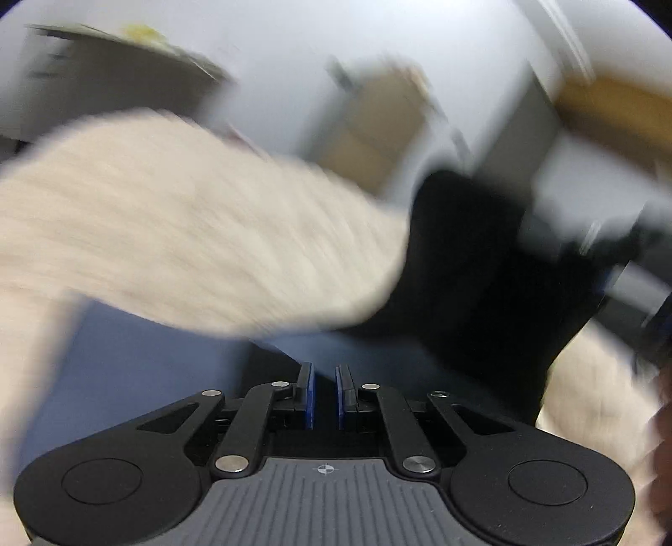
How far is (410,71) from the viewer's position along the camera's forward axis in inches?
44.47

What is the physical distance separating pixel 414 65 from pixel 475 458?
1981mm

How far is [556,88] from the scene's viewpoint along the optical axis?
5.161ft

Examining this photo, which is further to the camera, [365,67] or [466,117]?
[466,117]

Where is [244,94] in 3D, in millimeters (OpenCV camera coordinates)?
(-402, -1021, 1293)

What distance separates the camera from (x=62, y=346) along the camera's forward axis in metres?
0.156

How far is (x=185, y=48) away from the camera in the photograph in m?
1.024

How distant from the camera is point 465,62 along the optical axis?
142.1 centimetres

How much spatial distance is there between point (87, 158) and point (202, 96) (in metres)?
0.994

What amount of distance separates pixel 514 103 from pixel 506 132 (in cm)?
25.1

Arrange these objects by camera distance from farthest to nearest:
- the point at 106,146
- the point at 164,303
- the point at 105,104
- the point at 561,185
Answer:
the point at 561,185 → the point at 105,104 → the point at 106,146 → the point at 164,303

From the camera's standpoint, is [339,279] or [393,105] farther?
[393,105]

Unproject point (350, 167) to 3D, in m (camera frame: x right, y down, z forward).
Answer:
(0.113, -0.592, 1.331)

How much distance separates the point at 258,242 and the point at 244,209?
8.9 centimetres

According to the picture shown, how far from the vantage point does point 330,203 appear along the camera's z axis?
643 mm

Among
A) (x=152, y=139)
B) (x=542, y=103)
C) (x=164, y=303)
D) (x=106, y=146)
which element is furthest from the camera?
(x=542, y=103)

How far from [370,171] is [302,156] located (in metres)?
0.412

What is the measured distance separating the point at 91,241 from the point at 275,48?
1.524 metres

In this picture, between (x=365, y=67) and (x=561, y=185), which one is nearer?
(x=365, y=67)

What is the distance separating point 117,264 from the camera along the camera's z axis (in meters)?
0.231

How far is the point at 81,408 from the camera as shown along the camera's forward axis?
14.0cm

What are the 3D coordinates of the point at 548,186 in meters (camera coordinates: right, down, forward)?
(1.894, -0.967, 2.067)

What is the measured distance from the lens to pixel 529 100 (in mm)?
1642
